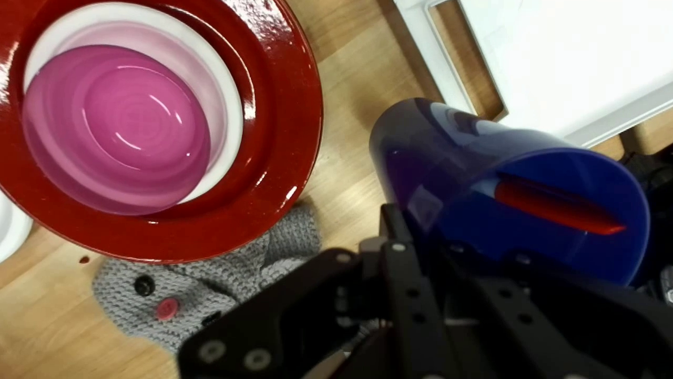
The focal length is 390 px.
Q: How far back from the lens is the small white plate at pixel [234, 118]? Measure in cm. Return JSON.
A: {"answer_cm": 29.6}
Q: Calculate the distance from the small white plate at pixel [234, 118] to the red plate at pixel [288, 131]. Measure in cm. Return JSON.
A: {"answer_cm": 4.2}
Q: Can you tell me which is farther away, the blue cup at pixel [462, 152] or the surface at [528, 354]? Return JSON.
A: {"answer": "blue cup at pixel [462, 152]"}
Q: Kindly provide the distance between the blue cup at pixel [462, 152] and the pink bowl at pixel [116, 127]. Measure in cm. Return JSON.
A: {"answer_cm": 26.8}
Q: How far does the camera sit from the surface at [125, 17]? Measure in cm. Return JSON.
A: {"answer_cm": 26.3}
